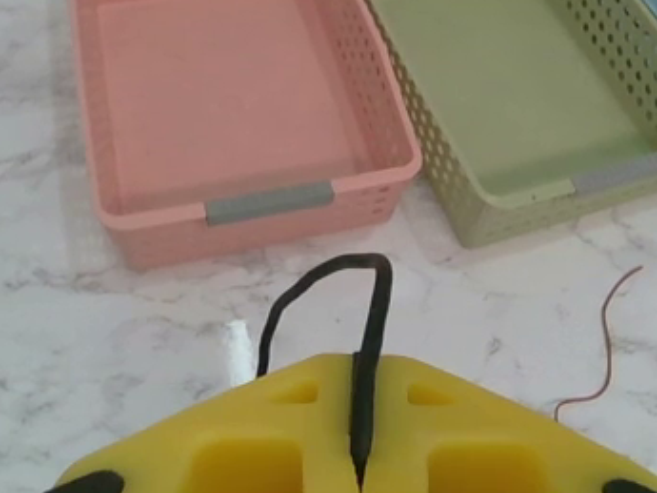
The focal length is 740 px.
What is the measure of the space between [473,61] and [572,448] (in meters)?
0.599

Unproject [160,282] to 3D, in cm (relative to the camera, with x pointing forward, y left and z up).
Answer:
(52.1, 11.5, -2.4)

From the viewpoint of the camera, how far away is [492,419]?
0.251 feet

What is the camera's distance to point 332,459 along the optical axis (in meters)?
0.071

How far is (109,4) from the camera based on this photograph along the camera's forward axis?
24.97 inches

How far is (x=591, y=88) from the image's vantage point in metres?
0.626

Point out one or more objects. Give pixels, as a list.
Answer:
- thin black cable (322,273)

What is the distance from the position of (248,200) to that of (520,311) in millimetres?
210

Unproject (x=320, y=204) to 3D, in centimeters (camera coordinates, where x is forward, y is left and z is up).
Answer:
(47.3, 0.5, 2.7)

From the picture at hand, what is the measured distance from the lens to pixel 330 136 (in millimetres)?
585

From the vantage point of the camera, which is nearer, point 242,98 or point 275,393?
point 275,393

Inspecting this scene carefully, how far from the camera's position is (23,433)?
46.9 cm

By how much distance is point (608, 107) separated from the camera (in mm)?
618

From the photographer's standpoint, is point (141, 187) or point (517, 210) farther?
point (141, 187)

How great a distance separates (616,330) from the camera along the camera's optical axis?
524 millimetres

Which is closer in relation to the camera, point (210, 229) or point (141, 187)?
point (210, 229)

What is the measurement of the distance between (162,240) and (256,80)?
19.2cm

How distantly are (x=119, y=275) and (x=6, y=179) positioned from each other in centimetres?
11.9
